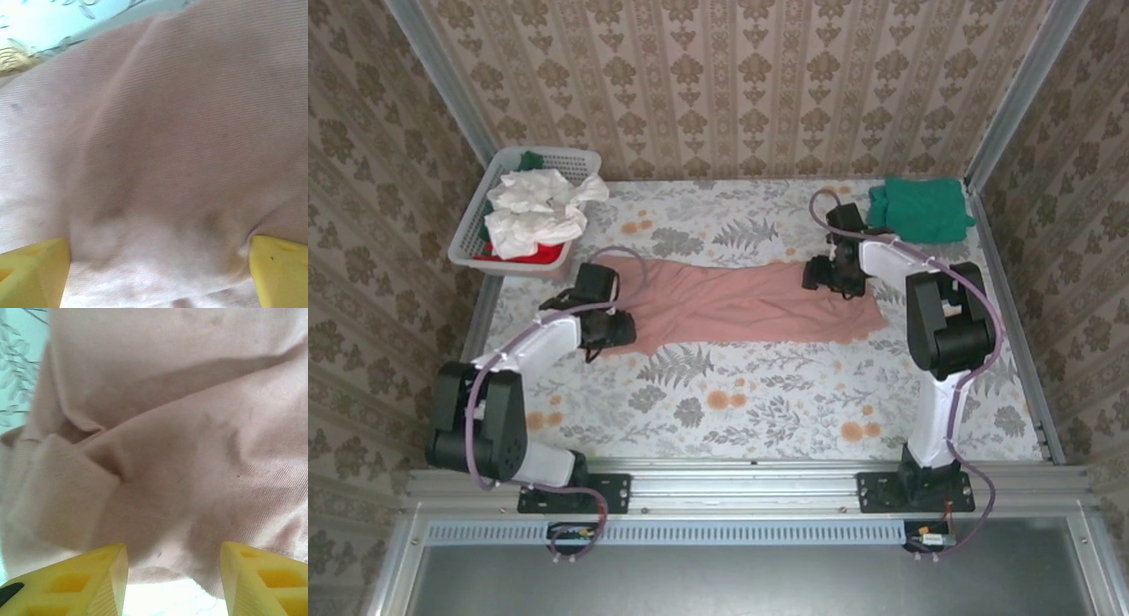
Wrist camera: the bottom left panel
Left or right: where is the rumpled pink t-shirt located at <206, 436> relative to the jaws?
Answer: Right.
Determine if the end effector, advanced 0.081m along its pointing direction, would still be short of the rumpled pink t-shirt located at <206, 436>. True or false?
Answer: False.
